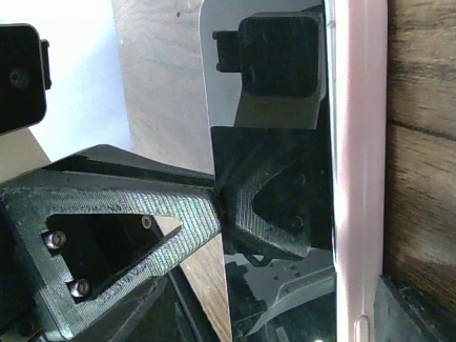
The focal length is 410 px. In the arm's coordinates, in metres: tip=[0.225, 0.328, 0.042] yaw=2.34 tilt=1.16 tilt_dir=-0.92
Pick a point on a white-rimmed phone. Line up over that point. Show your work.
White-rimmed phone: pixel (294, 33)
Going straight down, the gripper lands at: (323, 287)
Offset right in the image ≈ -0.015 m
Offset up in the image ≈ 0.059 m
Image right, in the arm's axes = (cos(yaw), sin(yaw)) = (cos(2.34), sin(2.34)) = (-0.696, 0.718)
Image up, in the arm's axes = (-sin(yaw), cos(yaw)) = (-0.718, -0.696)
Move = offset right × image right + offset up × image up = -0.015 × (-0.696, 0.718) + 0.059 × (-0.718, -0.696) = (-0.032, -0.052) m
New position = tip + move = (0.225, 0.328) + (-0.032, -0.052) = (0.193, 0.276) m
Length of the move = √((-0.032)² + (-0.052)²) = 0.061 m
Lined up already (within 0.02 m)? 0.061 ≥ 0.02, so no
